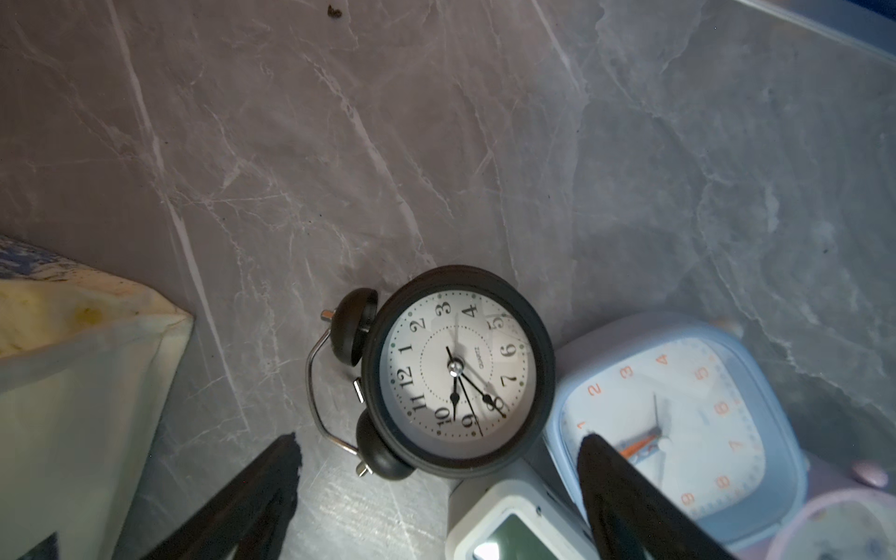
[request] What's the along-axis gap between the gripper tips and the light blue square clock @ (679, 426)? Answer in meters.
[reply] 0.036 meters
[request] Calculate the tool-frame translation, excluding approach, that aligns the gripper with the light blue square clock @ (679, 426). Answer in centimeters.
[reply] 10.7 centimeters to the right, then 3.2 centimeters down
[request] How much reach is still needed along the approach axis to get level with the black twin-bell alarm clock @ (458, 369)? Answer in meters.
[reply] 0.044 meters
